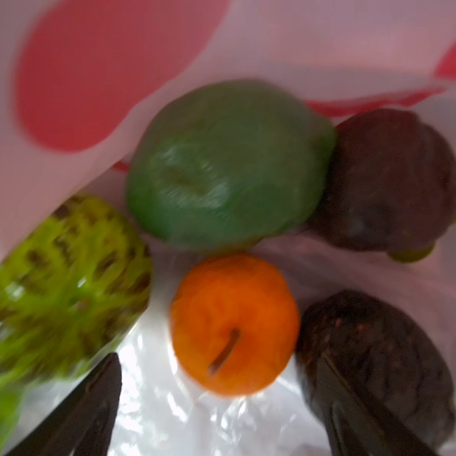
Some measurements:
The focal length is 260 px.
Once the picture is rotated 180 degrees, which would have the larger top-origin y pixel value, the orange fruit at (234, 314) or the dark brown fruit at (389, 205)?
the dark brown fruit

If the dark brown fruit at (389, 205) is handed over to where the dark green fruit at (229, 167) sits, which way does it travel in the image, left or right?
left

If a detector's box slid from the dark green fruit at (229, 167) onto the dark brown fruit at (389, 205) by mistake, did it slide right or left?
right

